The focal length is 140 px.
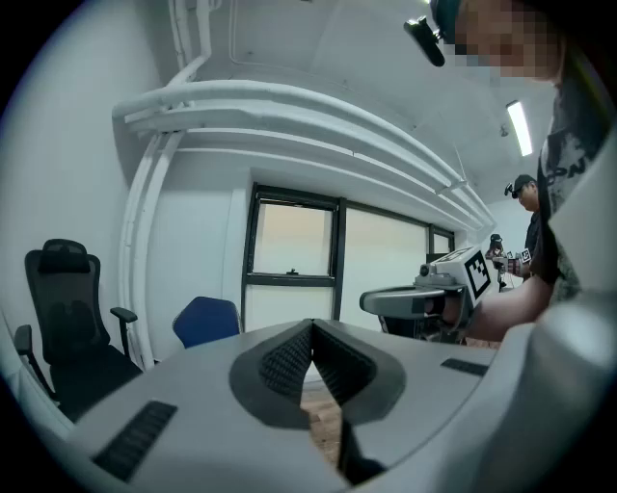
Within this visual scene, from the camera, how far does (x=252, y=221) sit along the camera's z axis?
4.321 ft

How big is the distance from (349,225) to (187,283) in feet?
5.283

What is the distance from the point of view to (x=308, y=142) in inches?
41.22

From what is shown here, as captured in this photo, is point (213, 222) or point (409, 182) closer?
point (213, 222)

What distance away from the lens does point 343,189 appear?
1335 mm

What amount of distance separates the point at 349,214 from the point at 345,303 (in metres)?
0.997

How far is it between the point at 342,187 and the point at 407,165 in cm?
65.0

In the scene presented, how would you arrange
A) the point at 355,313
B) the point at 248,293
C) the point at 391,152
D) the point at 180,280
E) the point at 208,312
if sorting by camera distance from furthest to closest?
the point at 355,313 → the point at 248,293 → the point at 391,152 → the point at 180,280 → the point at 208,312

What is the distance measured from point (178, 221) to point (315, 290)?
1357 millimetres

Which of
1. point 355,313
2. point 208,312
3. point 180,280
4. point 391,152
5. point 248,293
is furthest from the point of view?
point 355,313

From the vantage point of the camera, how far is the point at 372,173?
1.324m

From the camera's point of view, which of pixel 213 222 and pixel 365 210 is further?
pixel 365 210

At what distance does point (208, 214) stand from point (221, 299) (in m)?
0.639

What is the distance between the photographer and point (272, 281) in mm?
1310

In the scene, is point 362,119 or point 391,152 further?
point 391,152

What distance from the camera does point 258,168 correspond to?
3.512ft

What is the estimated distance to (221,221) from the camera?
982mm

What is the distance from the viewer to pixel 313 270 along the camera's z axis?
4.855ft

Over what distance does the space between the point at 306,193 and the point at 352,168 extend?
20.63 inches

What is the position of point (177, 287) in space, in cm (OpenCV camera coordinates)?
(-99.0, 31.0, 86.0)

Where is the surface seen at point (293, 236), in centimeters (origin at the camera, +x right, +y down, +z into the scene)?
(-15.4, -10.3, 145.3)

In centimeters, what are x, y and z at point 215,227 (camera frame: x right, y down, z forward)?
(-69.3, -14.1, 96.9)

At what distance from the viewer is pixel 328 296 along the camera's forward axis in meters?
1.460
